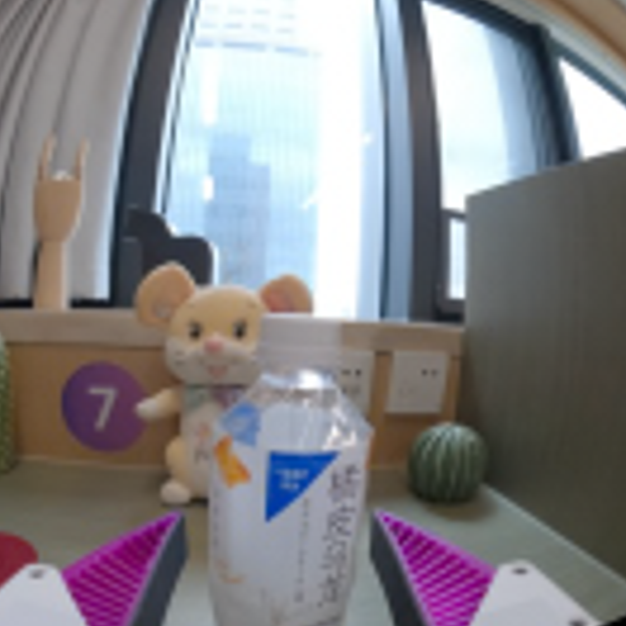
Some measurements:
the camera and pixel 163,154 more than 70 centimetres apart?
yes
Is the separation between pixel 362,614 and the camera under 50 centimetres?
yes
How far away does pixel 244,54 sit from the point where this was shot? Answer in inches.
42.8
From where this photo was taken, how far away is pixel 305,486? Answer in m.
0.128
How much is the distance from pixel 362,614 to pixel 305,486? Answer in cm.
20.1
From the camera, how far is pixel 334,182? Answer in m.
1.204
